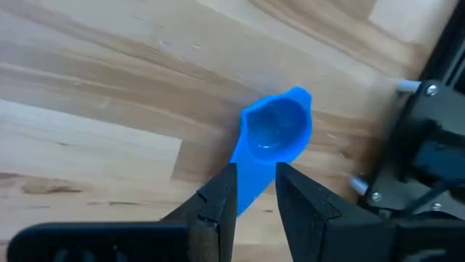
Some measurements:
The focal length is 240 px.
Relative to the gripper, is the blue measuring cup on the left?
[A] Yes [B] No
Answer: B
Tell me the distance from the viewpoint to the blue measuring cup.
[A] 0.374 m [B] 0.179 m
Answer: B
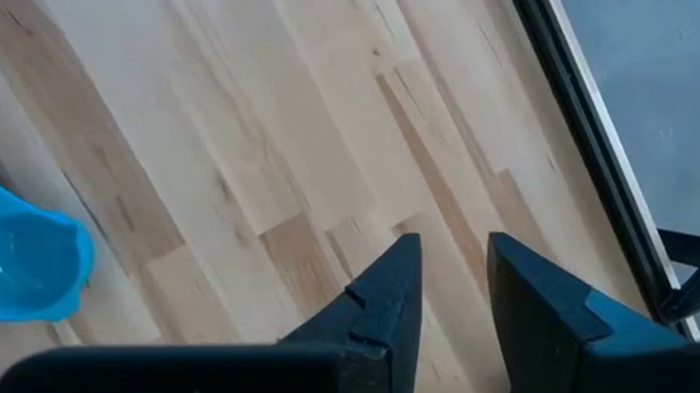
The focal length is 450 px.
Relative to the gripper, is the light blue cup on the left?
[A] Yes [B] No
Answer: A
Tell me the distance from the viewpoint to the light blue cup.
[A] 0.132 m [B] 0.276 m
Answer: B
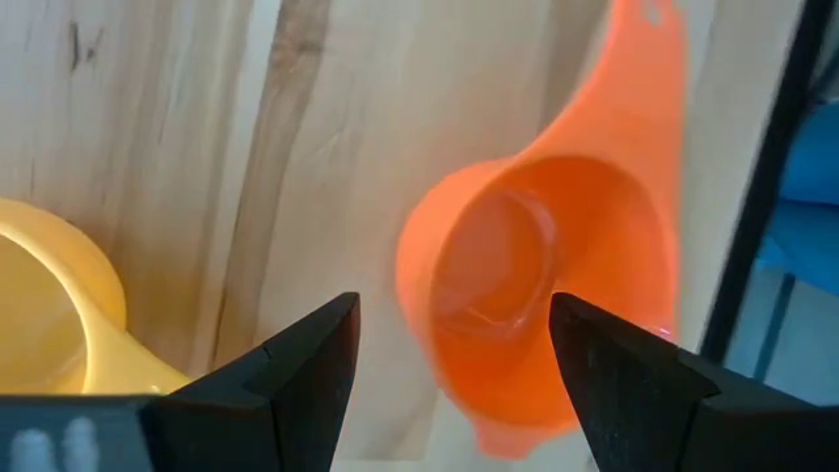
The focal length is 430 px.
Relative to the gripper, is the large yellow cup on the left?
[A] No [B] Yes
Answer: B
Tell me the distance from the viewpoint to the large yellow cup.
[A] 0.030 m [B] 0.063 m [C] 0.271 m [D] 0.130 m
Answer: D
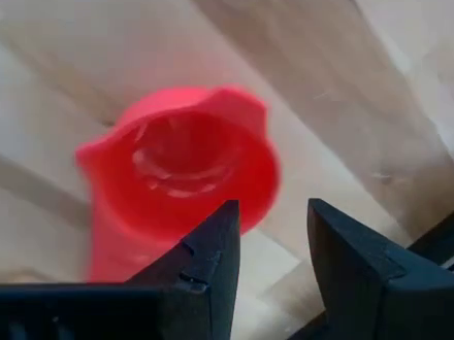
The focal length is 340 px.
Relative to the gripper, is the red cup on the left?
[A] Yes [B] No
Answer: A
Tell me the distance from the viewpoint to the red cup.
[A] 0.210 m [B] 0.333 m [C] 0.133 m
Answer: C
